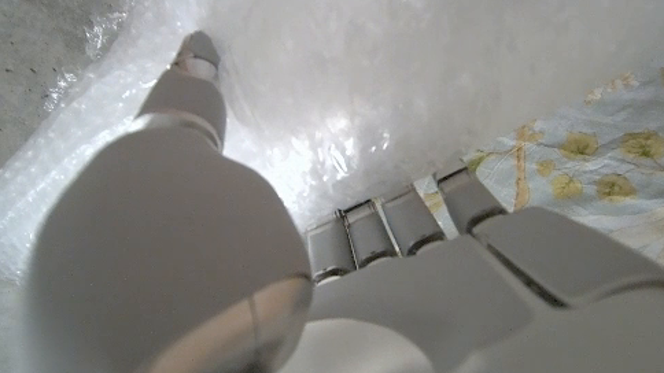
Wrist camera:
I want to know how far the surface at (659, 136) is from the camera. Use millimetres. Return JSON.
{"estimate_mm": 270}
What is the distance between the camera and the surface at (593, 130) (millimetres)? Return JSON.
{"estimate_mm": 308}
Is the surface at (4, 47) more in the foreground than the surface at (620, 199)? Return JSON.
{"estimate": false}
